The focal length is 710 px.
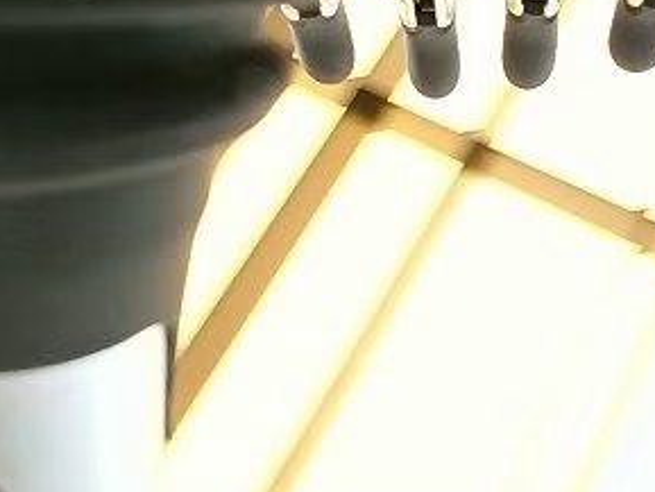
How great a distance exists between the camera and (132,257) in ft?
0.207

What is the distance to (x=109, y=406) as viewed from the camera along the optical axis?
0.069 m

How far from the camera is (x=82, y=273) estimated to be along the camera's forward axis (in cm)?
6.2

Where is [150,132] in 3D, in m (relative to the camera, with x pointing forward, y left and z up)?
(0.057, 0.013, 0.009)

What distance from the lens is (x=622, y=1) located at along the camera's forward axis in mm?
149

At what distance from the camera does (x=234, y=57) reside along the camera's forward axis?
0.061 m

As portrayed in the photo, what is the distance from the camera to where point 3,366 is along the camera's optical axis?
6.5cm

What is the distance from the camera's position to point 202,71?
0.059 meters

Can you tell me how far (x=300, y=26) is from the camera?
0.162 metres

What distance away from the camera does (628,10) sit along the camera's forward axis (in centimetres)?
14.9
